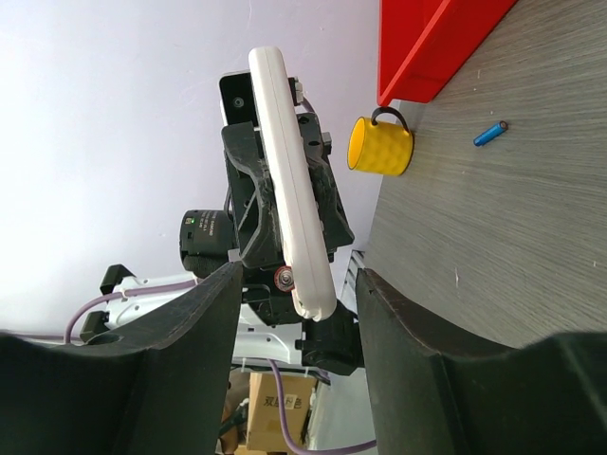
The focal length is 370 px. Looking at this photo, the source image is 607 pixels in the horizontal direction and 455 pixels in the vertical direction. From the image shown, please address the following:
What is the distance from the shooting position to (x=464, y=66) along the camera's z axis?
1.540 ft

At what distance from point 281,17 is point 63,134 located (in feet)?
1.470

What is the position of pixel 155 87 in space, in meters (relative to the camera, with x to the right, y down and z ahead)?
(-0.271, -0.252, 0.666)

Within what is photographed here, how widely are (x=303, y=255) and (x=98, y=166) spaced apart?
681mm

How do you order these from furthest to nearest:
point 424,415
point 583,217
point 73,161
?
1. point 73,161
2. point 583,217
3. point 424,415

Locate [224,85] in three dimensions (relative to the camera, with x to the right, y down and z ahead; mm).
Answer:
(-59, -104, 272)

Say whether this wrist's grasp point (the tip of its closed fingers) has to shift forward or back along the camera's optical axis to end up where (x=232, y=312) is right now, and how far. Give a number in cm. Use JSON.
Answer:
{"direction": "back", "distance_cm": 2.3}

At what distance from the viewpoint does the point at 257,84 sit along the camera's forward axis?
0.170 metres

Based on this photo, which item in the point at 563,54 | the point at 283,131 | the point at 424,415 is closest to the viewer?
the point at 424,415

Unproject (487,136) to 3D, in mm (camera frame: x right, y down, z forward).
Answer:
(193, -95, 389)

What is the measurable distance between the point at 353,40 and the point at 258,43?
0.174 metres

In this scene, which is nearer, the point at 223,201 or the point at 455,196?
the point at 455,196

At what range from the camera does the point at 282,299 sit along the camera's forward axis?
1.144 ft

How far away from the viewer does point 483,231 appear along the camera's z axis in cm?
38.9

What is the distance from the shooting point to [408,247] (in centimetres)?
55.8

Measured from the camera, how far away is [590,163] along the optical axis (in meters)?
0.275

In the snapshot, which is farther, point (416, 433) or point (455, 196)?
point (455, 196)

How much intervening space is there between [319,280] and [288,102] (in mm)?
81

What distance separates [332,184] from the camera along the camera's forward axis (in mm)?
163

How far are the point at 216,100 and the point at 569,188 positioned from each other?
57.8 centimetres

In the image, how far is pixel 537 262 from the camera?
1.019 feet

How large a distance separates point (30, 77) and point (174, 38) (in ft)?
0.847

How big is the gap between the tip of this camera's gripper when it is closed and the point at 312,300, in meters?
0.013

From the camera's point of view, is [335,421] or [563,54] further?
[335,421]

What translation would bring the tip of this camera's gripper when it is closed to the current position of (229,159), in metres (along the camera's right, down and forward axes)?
(-0.048, -0.063, 0.100)

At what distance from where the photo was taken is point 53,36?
62.4cm

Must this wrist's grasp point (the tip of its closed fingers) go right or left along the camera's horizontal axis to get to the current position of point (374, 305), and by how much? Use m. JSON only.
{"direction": "right", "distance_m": 0.022}
